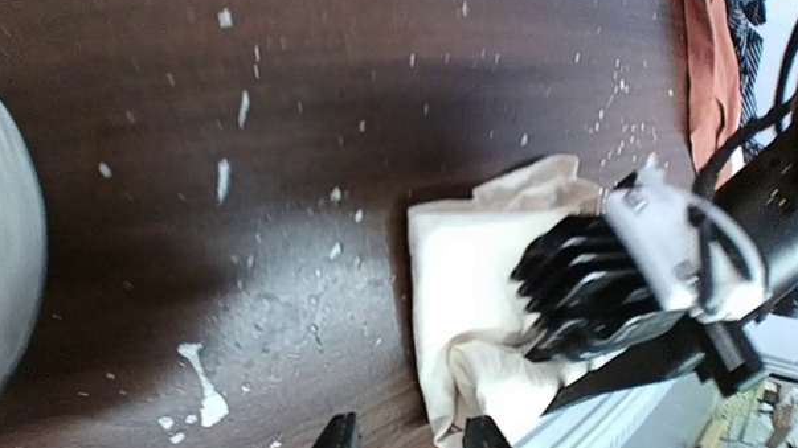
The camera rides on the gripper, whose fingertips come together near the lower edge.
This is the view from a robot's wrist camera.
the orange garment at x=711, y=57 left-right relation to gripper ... right
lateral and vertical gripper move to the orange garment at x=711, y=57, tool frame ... right by 29 centimetres; up by 7 centimetres
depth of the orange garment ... 35 centimetres
